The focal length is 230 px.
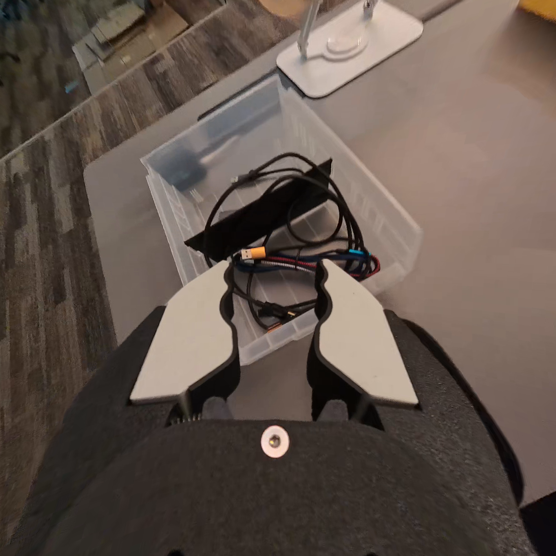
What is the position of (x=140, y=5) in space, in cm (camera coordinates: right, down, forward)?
(-131.1, -258.8, 221.7)

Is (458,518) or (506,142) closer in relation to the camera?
(458,518)

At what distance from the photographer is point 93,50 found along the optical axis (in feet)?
7.519

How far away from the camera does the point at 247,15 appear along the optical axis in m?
1.855

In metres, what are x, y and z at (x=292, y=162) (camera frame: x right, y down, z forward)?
(0.024, -0.188, 0.378)

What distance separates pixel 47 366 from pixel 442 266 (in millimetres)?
1844

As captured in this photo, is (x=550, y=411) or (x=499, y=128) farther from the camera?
(x=499, y=128)

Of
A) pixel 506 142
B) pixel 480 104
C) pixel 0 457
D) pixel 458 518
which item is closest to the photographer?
pixel 458 518

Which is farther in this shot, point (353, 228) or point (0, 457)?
point (0, 457)

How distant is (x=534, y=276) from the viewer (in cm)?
25.3

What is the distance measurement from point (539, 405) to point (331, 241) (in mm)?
259

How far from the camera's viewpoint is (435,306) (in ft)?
0.874

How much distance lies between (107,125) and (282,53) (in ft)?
6.892

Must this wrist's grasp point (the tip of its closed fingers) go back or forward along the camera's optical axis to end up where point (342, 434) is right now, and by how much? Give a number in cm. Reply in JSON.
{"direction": "back", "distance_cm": 9.3}

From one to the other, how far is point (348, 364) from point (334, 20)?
0.659 meters

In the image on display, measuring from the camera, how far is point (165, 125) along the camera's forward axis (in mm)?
488

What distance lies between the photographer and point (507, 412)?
224mm

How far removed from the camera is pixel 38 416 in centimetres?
120.0

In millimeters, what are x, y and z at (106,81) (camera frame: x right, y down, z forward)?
(-1538, -1758, 2087)

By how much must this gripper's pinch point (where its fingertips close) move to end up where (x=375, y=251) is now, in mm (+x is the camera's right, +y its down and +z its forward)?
(130, -26, 164)

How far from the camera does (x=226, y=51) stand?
1.767 m

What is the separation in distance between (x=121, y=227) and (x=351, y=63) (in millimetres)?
504

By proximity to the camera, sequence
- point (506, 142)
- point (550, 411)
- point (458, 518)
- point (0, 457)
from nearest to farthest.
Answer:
point (458, 518)
point (550, 411)
point (506, 142)
point (0, 457)

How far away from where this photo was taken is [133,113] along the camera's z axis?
1.822m

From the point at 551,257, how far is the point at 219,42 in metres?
2.530

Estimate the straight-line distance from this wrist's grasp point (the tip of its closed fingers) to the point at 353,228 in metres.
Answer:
0.182

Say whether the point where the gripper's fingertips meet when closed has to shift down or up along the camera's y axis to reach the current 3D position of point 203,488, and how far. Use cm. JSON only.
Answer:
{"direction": "down", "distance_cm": 4.7}
